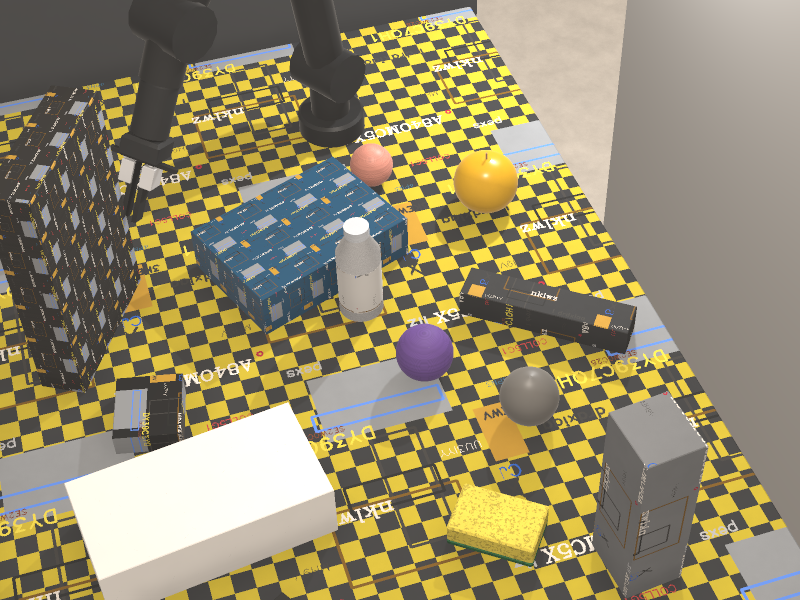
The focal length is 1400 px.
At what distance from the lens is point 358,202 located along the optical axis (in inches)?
68.75

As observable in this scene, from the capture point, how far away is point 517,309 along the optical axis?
1650mm

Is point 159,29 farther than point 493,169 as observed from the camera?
No

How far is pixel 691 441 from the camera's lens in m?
1.276

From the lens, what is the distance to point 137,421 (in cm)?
155.4

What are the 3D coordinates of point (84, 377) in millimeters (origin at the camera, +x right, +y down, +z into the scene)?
(-364, 89, 1612)

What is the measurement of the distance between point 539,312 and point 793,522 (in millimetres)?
712

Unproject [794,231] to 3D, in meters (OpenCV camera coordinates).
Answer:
(0.533, -0.092, 1.886)

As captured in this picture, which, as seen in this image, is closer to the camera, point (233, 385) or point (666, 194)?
point (233, 385)

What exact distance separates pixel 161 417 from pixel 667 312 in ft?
3.666

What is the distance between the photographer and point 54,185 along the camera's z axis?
1.459 meters

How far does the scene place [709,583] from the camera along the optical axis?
1424 mm

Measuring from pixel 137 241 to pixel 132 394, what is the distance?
0.932ft

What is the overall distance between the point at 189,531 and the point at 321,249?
42.9 centimetres

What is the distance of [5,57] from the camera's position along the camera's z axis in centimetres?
195.3

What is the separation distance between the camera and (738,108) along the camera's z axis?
1959 millimetres

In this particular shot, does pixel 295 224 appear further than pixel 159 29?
Yes

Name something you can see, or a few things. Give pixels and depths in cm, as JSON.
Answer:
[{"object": "bottle", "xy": [359, 272], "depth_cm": 162.7}]
